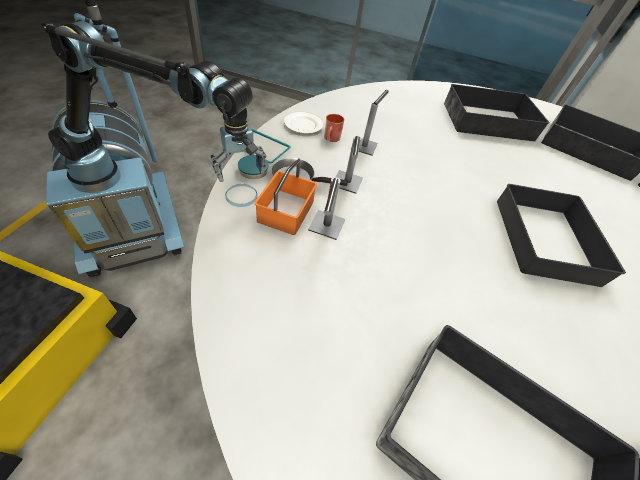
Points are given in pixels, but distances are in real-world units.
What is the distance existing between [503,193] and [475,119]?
0.508 m

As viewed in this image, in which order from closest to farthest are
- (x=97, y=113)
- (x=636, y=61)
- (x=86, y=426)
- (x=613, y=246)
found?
(x=613, y=246) < (x=86, y=426) < (x=97, y=113) < (x=636, y=61)

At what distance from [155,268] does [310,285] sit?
137.3 cm

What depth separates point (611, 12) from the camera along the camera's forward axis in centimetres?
287.8

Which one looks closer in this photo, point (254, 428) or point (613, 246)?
point (254, 428)

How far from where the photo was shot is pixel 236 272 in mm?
931

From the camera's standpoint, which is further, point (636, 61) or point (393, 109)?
point (636, 61)

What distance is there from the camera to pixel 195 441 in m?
1.395

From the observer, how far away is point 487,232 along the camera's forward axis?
3.815 ft

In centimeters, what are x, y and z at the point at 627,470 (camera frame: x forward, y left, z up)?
(63.9, -61.0, -45.7)

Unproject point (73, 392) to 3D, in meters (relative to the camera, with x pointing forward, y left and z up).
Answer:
(1.459, 1.117, -0.691)

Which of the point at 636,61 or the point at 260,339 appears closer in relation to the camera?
the point at 260,339

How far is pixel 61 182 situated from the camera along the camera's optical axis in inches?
57.25

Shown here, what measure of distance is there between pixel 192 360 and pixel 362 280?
1.108 meters

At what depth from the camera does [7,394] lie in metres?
1.174

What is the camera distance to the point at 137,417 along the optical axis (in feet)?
4.680

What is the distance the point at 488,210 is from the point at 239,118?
3.176ft

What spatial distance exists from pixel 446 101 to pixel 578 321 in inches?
50.44

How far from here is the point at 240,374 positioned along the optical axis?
0.754m

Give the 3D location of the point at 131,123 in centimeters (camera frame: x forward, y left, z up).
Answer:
(183.5, 107.4, 66.4)

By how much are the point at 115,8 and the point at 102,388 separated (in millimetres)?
5285

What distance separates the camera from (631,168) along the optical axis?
1.471m

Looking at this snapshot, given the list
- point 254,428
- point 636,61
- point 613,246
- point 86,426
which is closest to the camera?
point 254,428
